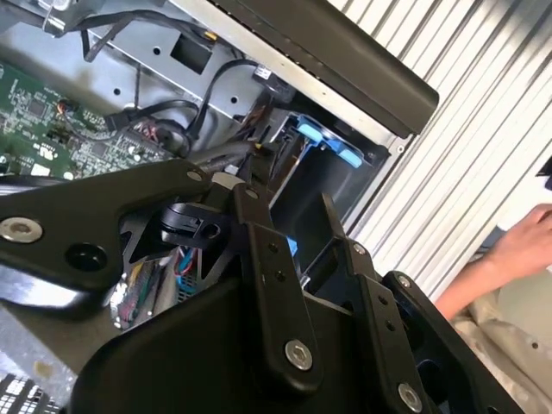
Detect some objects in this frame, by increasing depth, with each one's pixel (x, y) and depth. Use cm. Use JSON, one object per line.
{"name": "black cable", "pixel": [92, 53], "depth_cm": 19.2}
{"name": "black cable", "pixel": [84, 38], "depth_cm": 20.4}
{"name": "black cable", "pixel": [155, 17], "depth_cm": 21.6}
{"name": "black cable", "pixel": [195, 127], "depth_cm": 25.8}
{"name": "black cable", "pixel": [242, 134], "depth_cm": 26.2}
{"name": "multicolored wire bundle", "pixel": [184, 264], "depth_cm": 27.6}
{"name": "black cable", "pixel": [115, 122], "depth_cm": 28.9}
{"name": "black cable", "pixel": [75, 132], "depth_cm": 30.2}
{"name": "green circuit board", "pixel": [43, 132], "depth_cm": 30.4}

